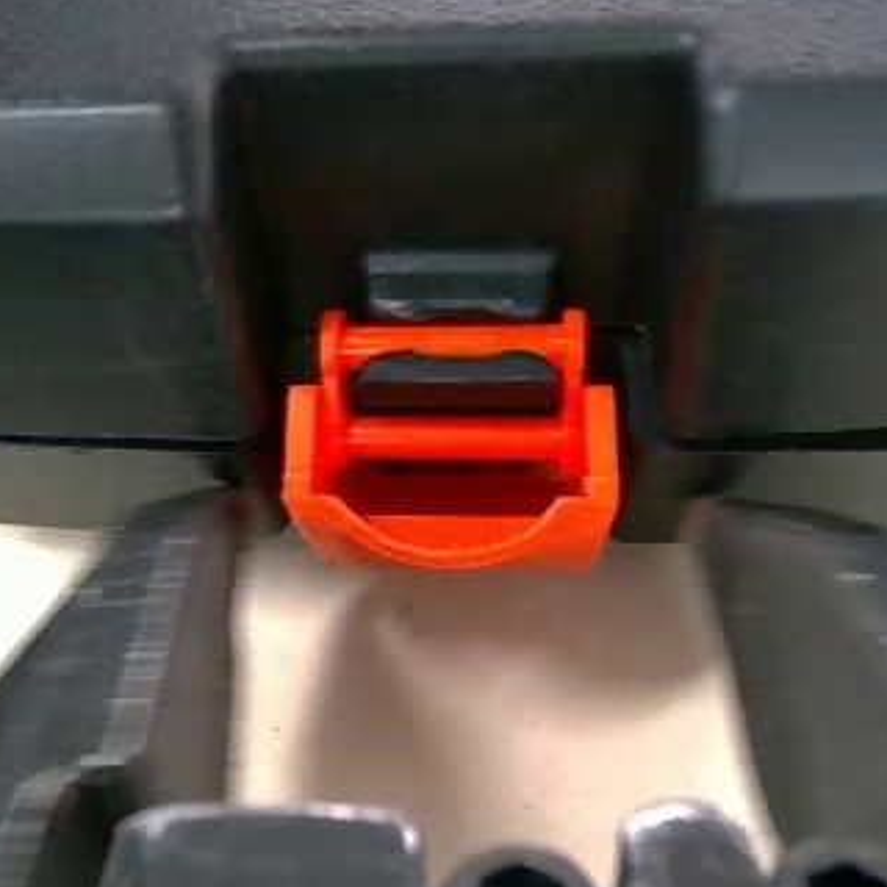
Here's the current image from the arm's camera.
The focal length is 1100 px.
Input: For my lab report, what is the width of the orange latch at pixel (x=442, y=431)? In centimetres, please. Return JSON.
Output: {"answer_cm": 2.7}
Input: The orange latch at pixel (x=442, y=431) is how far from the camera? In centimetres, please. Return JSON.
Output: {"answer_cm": 9.1}
